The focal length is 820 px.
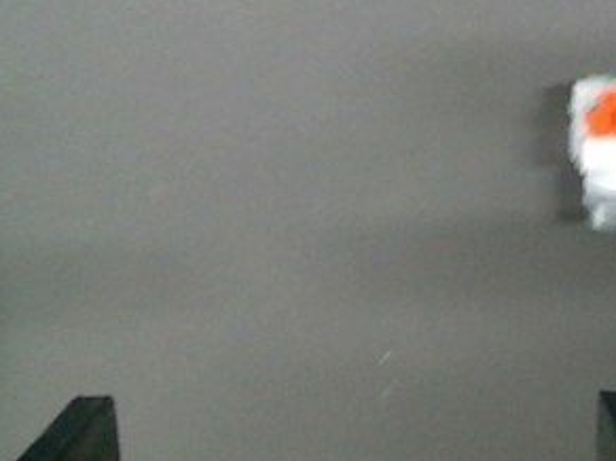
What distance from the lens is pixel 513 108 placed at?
0.35m

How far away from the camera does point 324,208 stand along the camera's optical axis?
0.38 metres

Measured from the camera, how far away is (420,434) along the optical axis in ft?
1.37

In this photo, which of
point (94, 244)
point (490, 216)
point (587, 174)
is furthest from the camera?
point (94, 244)

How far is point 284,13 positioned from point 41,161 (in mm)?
130

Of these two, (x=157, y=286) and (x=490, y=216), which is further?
(x=157, y=286)

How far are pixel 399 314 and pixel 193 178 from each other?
0.11 meters

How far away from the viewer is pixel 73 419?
0.489ft

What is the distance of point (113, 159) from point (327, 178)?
96 millimetres

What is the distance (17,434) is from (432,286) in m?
0.22

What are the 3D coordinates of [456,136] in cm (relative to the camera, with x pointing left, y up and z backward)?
(-6.6, 4.2, -35.8)

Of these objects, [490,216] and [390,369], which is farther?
[390,369]

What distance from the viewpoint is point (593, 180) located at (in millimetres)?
337

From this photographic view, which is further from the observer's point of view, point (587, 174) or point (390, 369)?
point (390, 369)

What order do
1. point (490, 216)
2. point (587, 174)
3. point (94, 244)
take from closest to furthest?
point (587, 174), point (490, 216), point (94, 244)

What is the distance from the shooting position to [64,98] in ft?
1.22

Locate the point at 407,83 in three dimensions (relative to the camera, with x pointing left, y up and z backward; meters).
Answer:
(-0.043, 0.064, -0.351)

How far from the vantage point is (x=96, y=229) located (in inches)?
15.50

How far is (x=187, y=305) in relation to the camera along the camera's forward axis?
404mm

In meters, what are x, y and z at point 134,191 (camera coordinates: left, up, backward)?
(0.077, 0.019, -0.384)

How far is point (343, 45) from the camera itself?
0.35 m

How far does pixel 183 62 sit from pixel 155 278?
0.10 metres
